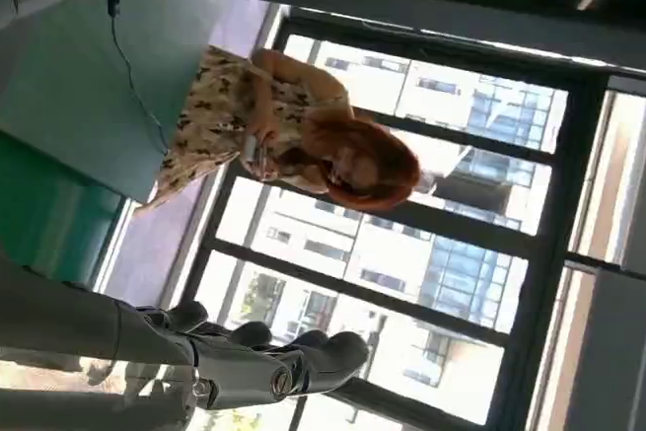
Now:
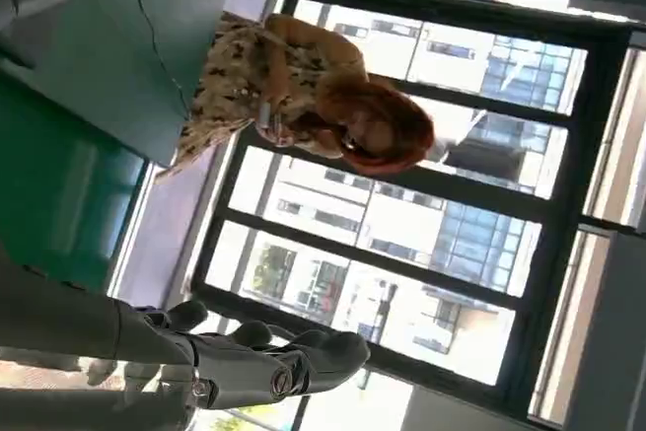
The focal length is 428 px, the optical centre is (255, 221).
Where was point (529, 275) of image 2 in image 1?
[517, 310]
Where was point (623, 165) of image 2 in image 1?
[607, 202]
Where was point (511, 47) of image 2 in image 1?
[496, 85]
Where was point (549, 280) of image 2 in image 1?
[537, 316]
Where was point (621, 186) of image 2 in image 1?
[605, 224]
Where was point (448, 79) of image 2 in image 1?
[434, 113]
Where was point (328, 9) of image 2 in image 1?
[319, 45]
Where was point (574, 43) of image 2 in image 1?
[555, 84]
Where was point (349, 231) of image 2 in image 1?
[339, 260]
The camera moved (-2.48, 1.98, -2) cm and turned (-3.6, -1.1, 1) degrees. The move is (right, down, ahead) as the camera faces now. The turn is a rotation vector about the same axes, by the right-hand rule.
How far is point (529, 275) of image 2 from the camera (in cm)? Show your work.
In image 1: (517, 310)
Lens distortion: small
Corrected for the turn = (517, 310) rotated by (3.6, 1.1, -1) degrees = (527, 279)
Parallax in y = 279 − 275 = 4 px, too small to triangulate
Depth by eye ≈ 236.2 cm
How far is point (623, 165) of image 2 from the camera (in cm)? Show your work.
In image 1: (607, 202)
Lens distortion: small
Corrected for the turn = (607, 202) rotated by (3.6, 1.1, -1) degrees = (622, 168)
Parallax in y = 168 − 165 = 3 px, too small to triangulate
Depth by eye ≈ 227.3 cm
